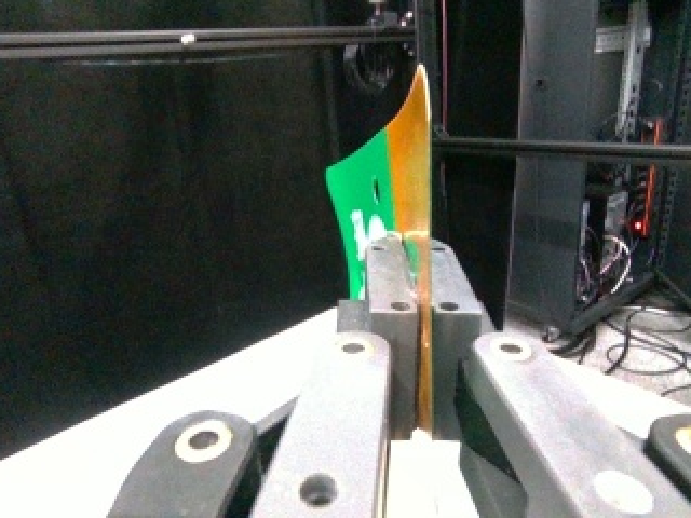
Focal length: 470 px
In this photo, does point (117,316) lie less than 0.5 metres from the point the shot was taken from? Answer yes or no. No
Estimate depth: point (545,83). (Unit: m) Point (545,83) sits about 1.399 metres away.
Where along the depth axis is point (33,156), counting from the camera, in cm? Roughly 86.9 centimetres.
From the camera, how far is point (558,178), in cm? It's about 146.8 centimetres away.
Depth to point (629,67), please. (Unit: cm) Close to 165.9 centimetres.
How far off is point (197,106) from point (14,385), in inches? ~26.1 inches
